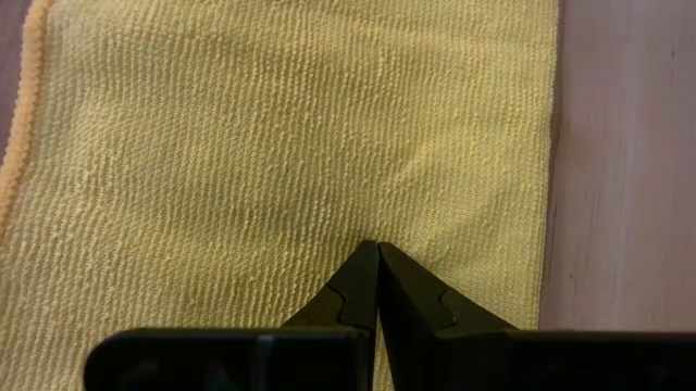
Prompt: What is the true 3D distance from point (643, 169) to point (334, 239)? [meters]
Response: roughly 0.127 m

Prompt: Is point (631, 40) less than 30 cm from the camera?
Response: yes

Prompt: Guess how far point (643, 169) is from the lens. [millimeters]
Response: roughly 138 mm

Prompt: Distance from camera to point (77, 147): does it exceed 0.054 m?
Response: yes

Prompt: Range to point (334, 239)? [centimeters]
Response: roughly 10.7 cm

